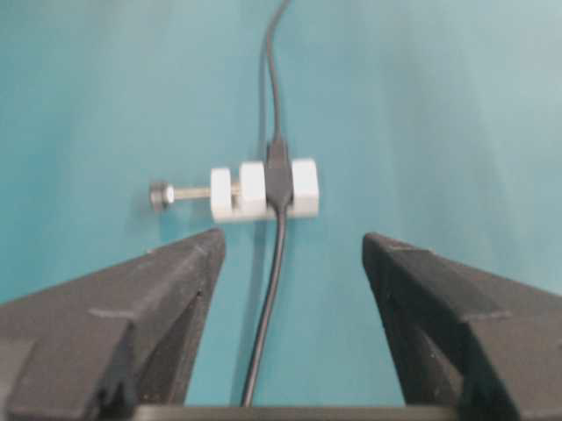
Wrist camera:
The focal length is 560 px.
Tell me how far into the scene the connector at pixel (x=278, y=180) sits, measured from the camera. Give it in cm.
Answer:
About 33.9cm.
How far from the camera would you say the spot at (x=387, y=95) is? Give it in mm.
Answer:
About 414mm.
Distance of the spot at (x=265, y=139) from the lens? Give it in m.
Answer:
About 0.394m.
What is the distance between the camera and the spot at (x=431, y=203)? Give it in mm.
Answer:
About 362mm.
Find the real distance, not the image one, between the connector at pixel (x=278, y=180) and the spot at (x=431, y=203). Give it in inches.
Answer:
About 4.1in.
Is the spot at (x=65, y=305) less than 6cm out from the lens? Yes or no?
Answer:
No.
